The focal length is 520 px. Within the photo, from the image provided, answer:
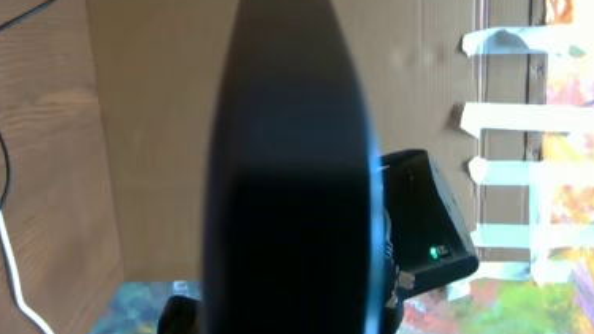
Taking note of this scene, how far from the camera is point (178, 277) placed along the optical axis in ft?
3.633

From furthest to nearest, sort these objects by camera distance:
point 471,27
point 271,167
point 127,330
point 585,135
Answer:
1. point 127,330
2. point 585,135
3. point 471,27
4. point 271,167

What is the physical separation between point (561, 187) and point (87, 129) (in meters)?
0.932

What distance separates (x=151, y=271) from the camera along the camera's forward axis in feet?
3.616

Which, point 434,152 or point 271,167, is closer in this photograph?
point 271,167

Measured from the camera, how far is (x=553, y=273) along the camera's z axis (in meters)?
1.125

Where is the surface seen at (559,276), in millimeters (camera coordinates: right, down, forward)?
(541, 225, 1127)

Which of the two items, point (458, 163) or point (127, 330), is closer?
point (458, 163)

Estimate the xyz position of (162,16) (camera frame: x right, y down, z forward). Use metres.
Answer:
(-0.258, -0.288, 0.953)

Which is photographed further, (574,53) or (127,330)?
(127,330)

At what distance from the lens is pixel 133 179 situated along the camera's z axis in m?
1.043

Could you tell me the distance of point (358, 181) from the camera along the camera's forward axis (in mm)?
48

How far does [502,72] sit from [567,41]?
0.421ft

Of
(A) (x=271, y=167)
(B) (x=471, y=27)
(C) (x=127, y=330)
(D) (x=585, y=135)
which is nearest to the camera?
(A) (x=271, y=167)

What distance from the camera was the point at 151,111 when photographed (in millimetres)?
1004

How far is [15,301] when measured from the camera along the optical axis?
66.0 cm

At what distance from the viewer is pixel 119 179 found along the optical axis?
1.042m

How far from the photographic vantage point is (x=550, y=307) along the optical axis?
1.146m

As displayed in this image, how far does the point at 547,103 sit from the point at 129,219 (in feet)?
2.846

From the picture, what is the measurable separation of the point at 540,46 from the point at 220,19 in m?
0.607

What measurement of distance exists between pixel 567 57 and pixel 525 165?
219 mm

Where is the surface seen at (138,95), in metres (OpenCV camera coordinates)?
(-0.315, -0.142, 0.994)
